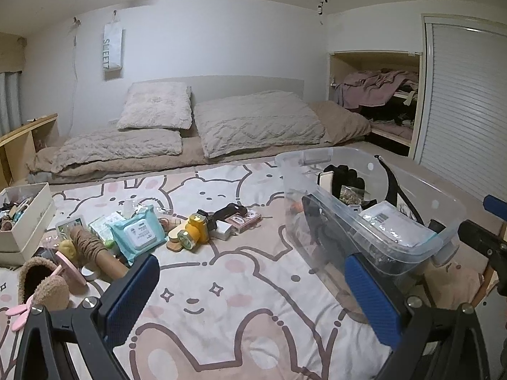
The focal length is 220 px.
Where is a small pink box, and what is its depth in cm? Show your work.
Location: (243, 220)
Edges: (232, 225), (259, 213)
Size in the image = √((259 - 232)² + (225 - 213)²) = 30 px
Real size ≈ 8.4 cm
Depth = focal length · real size / size in the image = 220 · 8.4 / 30 = 61.6 cm
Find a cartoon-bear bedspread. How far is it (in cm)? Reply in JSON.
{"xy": [194, 322], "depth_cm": 32.5}
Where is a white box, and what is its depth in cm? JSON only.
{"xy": [225, 230], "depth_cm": 54.4}
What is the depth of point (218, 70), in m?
1.223
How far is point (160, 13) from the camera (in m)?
0.916
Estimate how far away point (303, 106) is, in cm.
120.5
